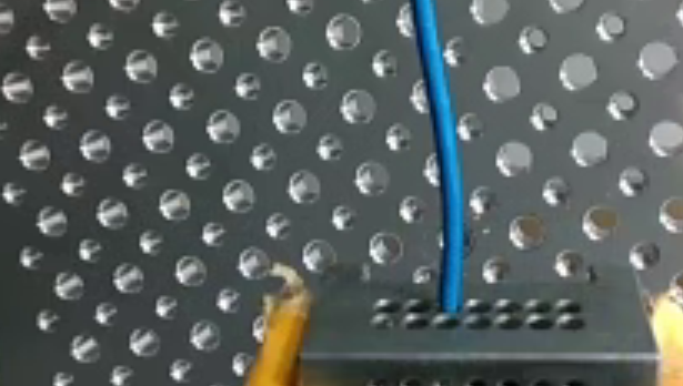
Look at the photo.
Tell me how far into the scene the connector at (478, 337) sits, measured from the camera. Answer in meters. Approximately 0.114 meters.
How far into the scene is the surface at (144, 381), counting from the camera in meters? It's about 0.313 meters away.
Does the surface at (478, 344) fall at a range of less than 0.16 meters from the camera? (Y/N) Y
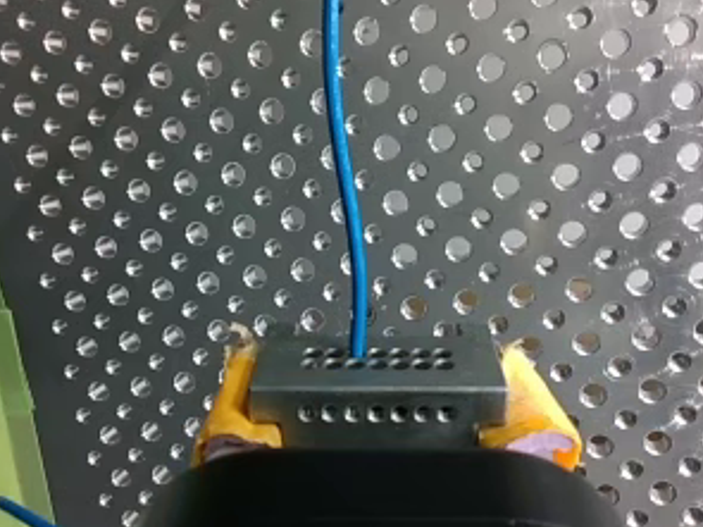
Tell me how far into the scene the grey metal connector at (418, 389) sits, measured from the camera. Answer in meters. Approximately 0.112 meters.
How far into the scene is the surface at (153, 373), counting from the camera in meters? It's about 0.300 meters away.
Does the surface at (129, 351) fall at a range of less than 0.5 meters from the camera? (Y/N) Y
